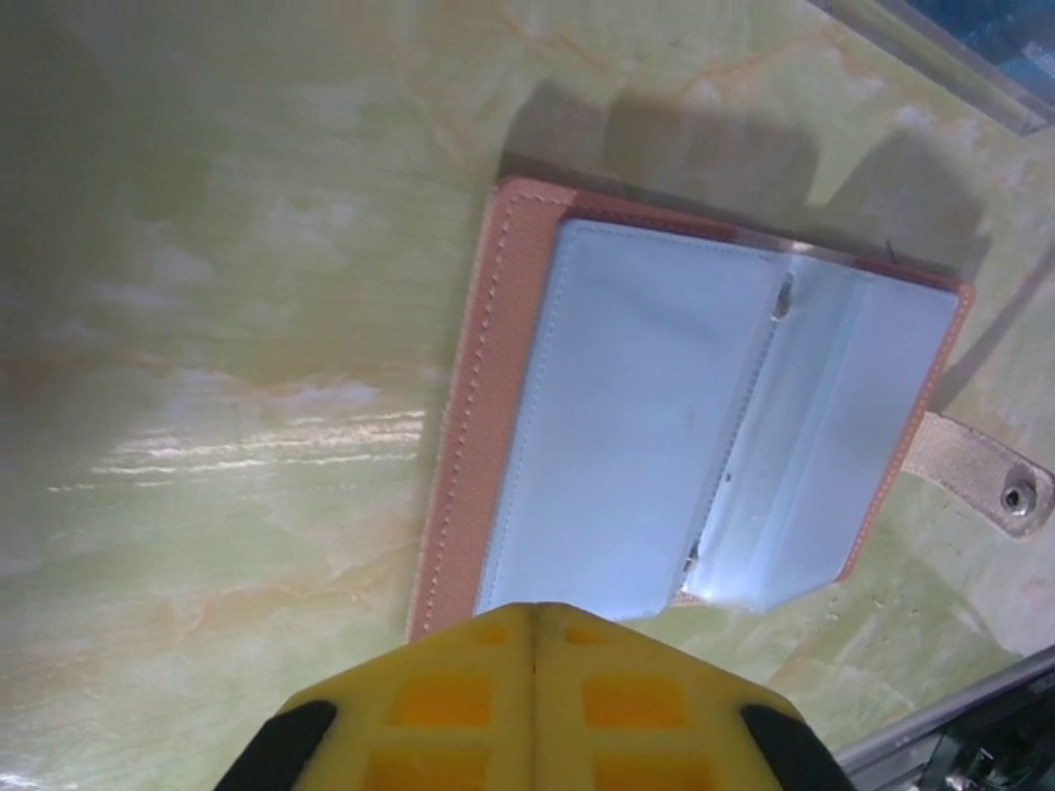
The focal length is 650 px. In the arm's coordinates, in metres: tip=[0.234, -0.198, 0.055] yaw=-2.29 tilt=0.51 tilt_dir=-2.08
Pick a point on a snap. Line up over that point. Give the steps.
Snap: pixel (989, 478)
Going straight down, the gripper lands at: (437, 471)
Error right in the image ≈ 0.164 m
Error up in the image ≈ -0.034 m
Image right, in the arm's axes = (cos(yaw), sin(yaw)) = (cos(-2.29), sin(-2.29)) = (-0.659, -0.752)
Image up, in the arm's axes = (-sin(yaw), cos(yaw)) = (0.752, -0.659)
Move = error right * image right + error up * image up = 0.164 * (-0.659, -0.752) + (-0.034) * (0.752, -0.659) = (-0.134, -0.101) m
Target = tip + move = (0.234, -0.198) + (-0.134, -0.101) = (0.100, -0.299) m
Length of the move = sqrt((-0.134)^2 + (-0.101)^2) = 0.168 m
Lined up before moving (within 0.02 m)? 0.168 >= 0.02, so no
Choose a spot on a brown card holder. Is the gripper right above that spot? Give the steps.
Brown card holder: pixel (660, 429)
Going straight down, the gripper lands at: (437, 471)
Error right in the image ≈ 0.049 m
Error up in the image ≈ 0.002 m
Image right, in the arm's axes = (cos(yaw), sin(yaw)) = (cos(-2.29), sin(-2.29)) = (-0.659, -0.752)
Image up, in the arm's axes = (-sin(yaw), cos(yaw)) = (0.752, -0.659)
Move = error right * image right + error up * image up = 0.049 * (-0.659, -0.752) + 0.002 * (0.752, -0.659) = (-0.031, -0.038) m
Target = tip + move = (0.234, -0.198) + (-0.031, -0.038) = (0.203, -0.236) m
Length of the move = sqrt((-0.031)^2 + (-0.038)^2) = 0.049 m
Lined up (within 0.02 m)? 0.049 >= 0.02, so no
